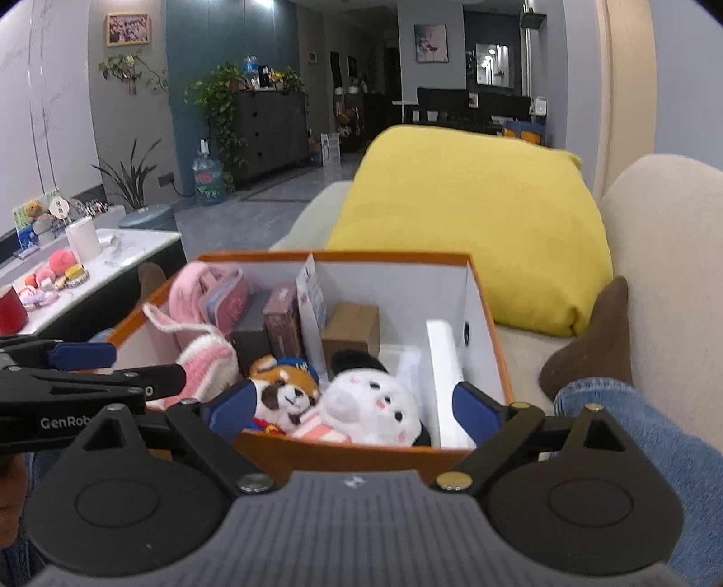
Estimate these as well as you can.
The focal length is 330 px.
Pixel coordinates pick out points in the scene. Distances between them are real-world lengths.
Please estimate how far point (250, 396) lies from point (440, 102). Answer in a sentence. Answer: In the real scene, point (250, 396) and point (440, 102) are separated by 280.6 cm, point to point.
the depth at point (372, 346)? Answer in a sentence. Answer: The camera sees point (372, 346) at a depth of 31.6 cm.
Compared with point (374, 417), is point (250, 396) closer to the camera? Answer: yes
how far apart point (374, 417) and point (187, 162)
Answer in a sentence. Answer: As the crow flies, point (374, 417) to point (187, 162) is 298.3 cm.
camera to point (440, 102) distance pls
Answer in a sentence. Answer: In this image, the depth of point (440, 102) is roughly 228.6 cm.
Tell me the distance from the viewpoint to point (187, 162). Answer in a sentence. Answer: Along the camera's viewing axis, point (187, 162) is 246.5 cm out.
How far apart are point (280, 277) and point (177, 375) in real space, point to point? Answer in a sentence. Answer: Going straight from point (280, 277) to point (177, 375) covers 18.4 cm.
